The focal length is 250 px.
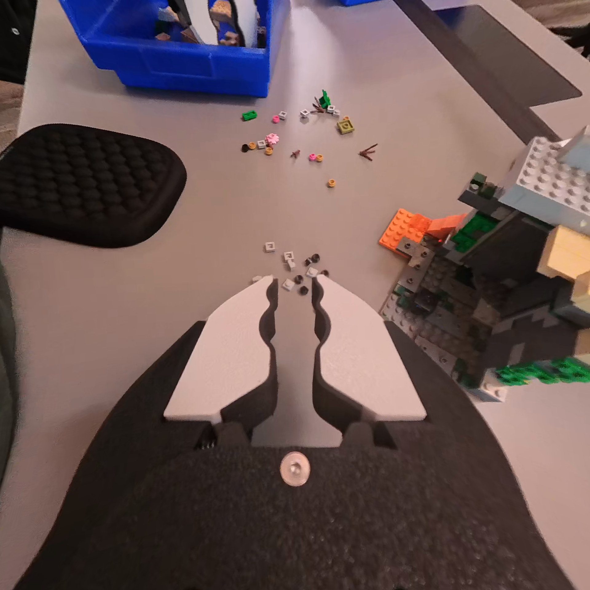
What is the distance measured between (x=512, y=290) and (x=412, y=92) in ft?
0.950

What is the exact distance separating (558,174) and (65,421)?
0.347 meters

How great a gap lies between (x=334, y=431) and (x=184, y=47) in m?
0.398

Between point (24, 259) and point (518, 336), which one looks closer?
point (518, 336)

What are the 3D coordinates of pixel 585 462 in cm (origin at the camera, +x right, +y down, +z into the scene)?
(19.9, 11.5, 17.0)

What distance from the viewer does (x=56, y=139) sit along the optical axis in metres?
0.251

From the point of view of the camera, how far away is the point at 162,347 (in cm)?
19.5

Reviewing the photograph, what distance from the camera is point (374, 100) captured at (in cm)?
31.6

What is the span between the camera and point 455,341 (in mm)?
196

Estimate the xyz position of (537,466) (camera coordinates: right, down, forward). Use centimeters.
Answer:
(16.5, 11.7, 16.9)

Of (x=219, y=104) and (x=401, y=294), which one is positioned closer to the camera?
(x=401, y=294)

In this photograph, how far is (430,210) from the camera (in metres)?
0.251

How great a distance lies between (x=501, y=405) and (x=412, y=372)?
0.170 meters

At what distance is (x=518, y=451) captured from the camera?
172 mm

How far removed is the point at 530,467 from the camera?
16.8 cm

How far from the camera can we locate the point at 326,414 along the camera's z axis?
7.5cm

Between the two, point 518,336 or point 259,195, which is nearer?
point 518,336
